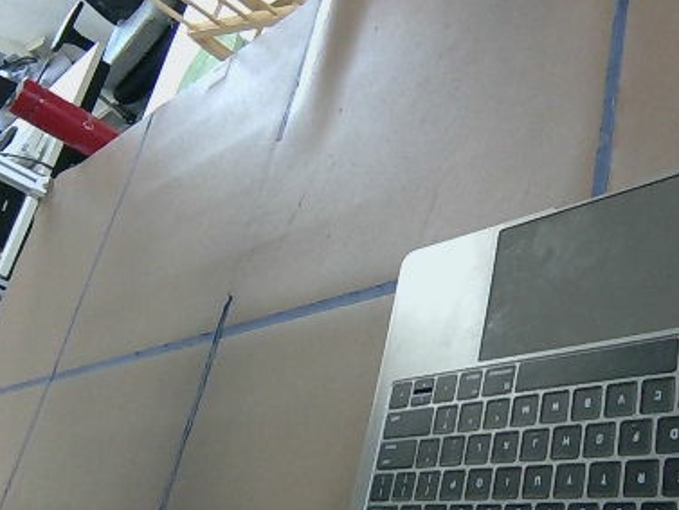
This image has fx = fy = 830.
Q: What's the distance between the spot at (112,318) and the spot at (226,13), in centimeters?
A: 52.4 cm
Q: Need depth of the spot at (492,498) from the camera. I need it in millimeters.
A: 397 mm
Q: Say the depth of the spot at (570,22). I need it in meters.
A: 0.544 m
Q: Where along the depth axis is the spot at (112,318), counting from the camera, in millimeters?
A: 965 mm
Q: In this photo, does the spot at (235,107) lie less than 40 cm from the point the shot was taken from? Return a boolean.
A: False
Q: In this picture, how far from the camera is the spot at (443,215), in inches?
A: 21.9 in
